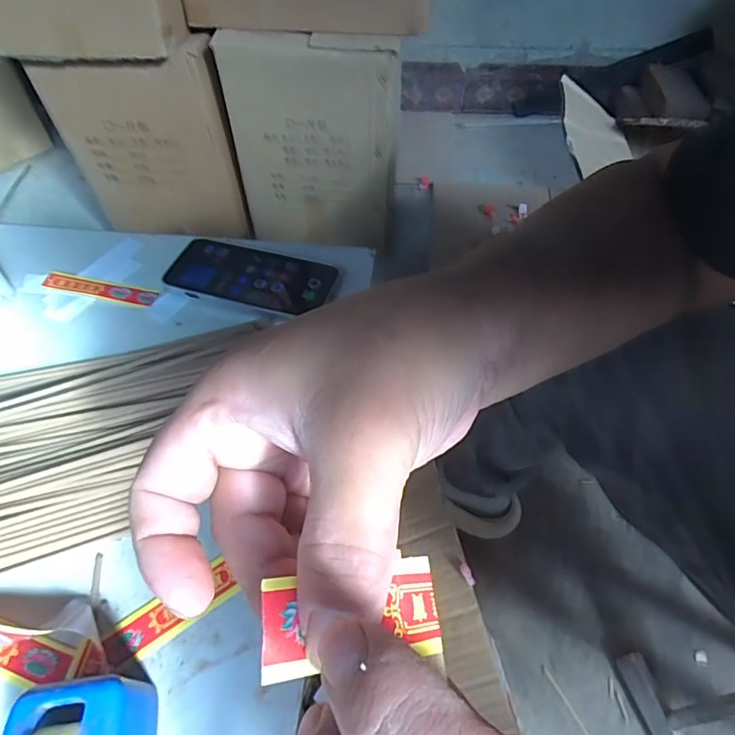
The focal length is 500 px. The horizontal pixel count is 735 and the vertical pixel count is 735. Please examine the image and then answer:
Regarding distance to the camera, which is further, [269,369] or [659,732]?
[659,732]

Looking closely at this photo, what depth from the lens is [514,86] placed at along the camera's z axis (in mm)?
1443

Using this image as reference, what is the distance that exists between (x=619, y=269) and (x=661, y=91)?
143.2cm

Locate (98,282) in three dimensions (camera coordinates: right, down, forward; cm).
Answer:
(-26.0, -8.3, 48.6)

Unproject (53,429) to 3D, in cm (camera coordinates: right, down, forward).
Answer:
(-23.0, 4.6, 36.8)

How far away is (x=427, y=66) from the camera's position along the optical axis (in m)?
1.451

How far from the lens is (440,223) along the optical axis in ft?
4.177

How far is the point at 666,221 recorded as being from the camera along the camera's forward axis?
0.267 m

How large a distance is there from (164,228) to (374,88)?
0.590 m

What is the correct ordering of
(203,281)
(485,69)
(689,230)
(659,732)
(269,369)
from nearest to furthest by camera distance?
(269,369)
(689,230)
(203,281)
(659,732)
(485,69)

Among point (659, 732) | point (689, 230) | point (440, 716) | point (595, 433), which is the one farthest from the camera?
point (659, 732)

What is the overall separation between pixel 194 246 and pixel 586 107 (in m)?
0.512

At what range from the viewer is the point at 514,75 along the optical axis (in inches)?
55.75

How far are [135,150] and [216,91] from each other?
223 mm

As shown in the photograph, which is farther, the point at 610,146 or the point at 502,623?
the point at 502,623

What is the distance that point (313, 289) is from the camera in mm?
466

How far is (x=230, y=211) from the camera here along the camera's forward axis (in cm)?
111.3

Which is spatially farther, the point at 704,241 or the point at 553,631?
the point at 553,631

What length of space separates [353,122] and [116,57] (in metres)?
0.416

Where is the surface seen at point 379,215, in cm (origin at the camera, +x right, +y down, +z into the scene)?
(2.6, -33.4, 110.1)

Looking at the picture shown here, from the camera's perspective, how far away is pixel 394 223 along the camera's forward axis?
4.160 ft

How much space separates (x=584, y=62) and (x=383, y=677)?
5.406ft

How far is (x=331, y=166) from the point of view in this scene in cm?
100.4
